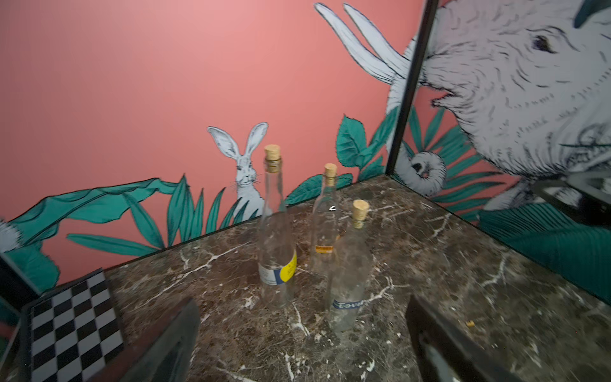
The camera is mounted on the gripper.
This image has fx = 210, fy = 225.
### In the actual world, the spot at pixel 265,119 is how far from the spot at pixel 389,349, in millimetres? Number only.
577

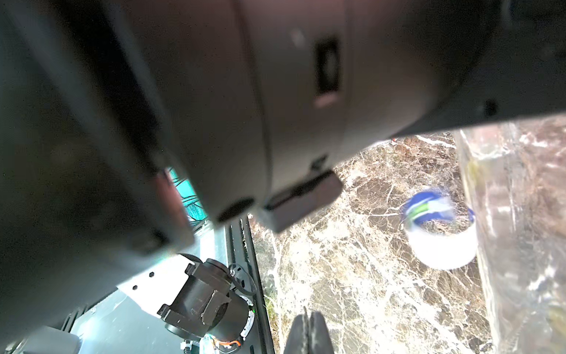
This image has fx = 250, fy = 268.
### In the actual world, the spot at pixel 450,321 is how far from the spot at pixel 298,326, in millimetres? Number only.
277

